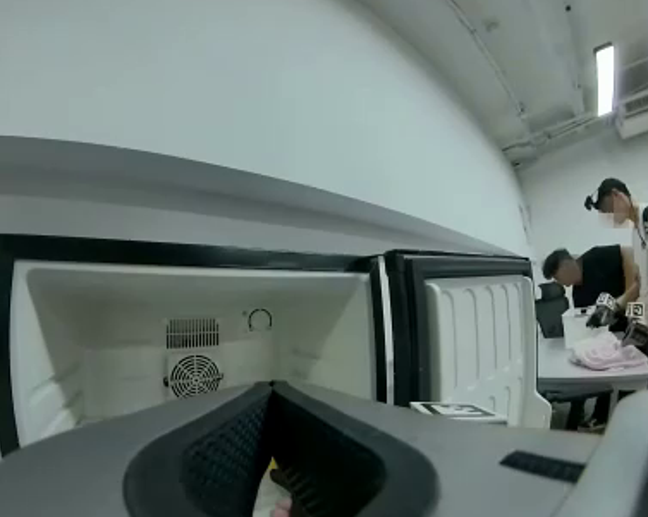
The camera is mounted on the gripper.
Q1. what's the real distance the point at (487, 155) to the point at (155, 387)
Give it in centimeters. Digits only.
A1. 286.1

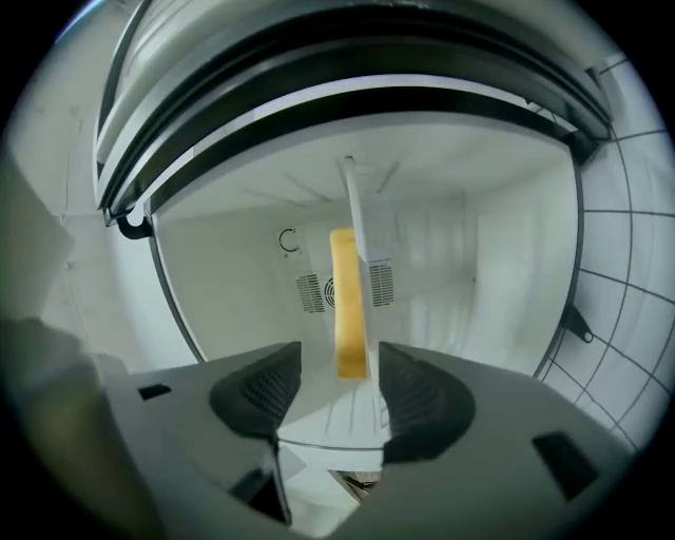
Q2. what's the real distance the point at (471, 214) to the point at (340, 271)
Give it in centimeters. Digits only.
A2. 27.7

